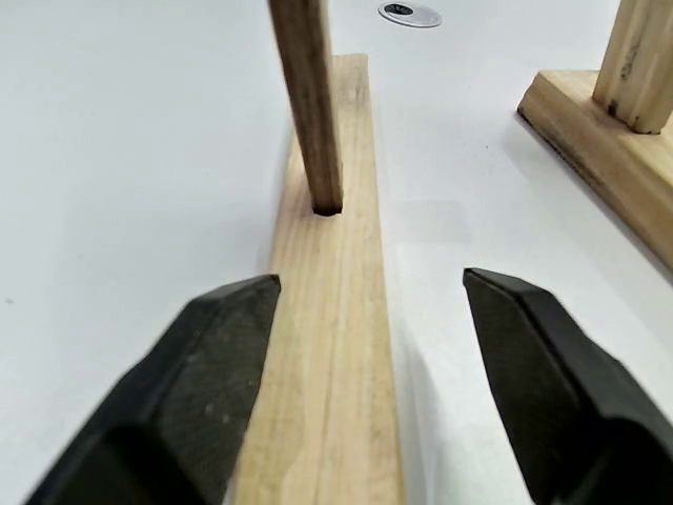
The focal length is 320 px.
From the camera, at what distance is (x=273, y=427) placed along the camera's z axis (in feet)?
0.268

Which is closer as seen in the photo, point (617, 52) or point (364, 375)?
point (364, 375)

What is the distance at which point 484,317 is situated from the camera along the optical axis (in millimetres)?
85

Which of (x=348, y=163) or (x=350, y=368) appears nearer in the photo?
(x=350, y=368)

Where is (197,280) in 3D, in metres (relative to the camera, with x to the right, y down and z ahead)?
(-0.063, 0.005, 0.132)

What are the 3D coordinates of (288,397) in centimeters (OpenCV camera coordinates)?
(-1.6, 3.5, 8.6)

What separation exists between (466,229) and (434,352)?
0.070m

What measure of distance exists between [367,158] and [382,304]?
0.255 ft

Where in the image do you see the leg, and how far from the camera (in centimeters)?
(331, 317), 10.2 centimeters

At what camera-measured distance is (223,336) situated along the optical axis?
0.219 feet

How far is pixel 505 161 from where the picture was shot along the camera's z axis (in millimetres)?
195

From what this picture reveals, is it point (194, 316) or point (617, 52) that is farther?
point (617, 52)

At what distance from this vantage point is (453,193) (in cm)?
17.5

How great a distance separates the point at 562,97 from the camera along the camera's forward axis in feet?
0.642

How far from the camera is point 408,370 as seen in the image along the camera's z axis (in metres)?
0.115

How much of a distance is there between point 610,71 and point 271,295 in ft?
0.738

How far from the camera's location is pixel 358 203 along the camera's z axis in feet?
0.434

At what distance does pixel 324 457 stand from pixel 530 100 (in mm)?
249
